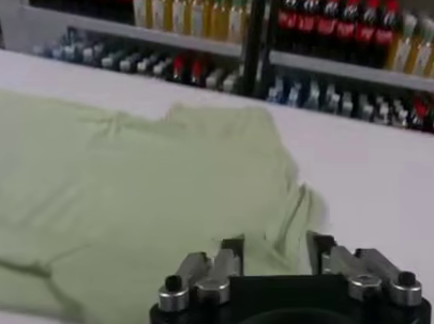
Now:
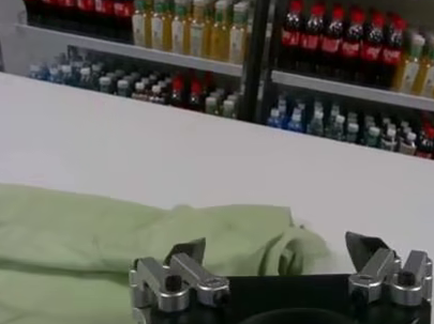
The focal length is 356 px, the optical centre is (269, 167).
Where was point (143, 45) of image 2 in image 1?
[143, 26]
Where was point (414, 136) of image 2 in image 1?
[405, 114]
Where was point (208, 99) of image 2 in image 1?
[208, 80]
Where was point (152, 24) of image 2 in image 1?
[153, 5]
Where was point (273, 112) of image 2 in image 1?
[271, 92]
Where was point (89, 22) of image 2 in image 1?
[90, 4]
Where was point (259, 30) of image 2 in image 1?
[258, 11]
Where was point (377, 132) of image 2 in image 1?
[371, 110]
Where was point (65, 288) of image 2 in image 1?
[118, 229]
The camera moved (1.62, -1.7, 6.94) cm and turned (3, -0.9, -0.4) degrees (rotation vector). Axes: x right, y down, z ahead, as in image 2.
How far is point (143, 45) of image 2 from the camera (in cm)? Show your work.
Same point in image 1: (143, 26)
Lens distortion: small
With the camera's turn undone = (143, 26) rotated by (-3, 0.9, 0.4) degrees = (152, 47)
Shift in x = 152 - 143 = 9 px, too small to triangulate
Estimated depth: about 132.7 cm
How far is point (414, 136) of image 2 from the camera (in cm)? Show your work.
Same point in image 1: (405, 114)
Lens distortion: small
With the camera's turn undone = (405, 114) rotated by (-3, 0.9, 0.4) degrees = (411, 134)
Shift in x = 411 - 414 = -3 px, too small to triangulate
Estimated depth: about 133.1 cm
